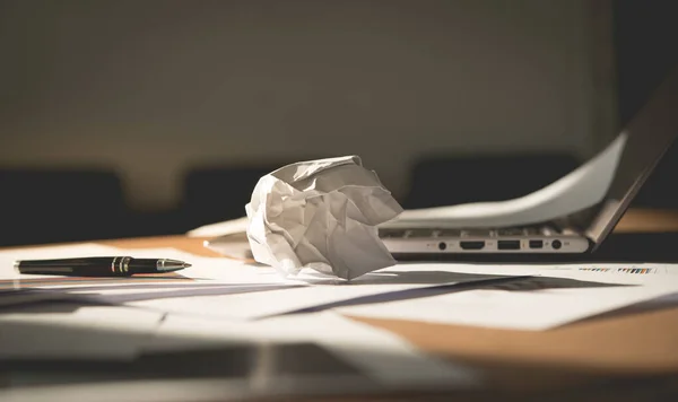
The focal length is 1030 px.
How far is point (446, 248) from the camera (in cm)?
68.5
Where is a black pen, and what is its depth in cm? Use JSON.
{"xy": [101, 265], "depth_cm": 61.9}
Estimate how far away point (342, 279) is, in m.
0.60
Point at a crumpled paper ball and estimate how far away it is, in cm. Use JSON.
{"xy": [321, 218], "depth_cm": 62.2}
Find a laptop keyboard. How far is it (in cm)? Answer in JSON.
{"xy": [469, 232], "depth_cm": 72.6}
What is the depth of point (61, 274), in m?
0.63
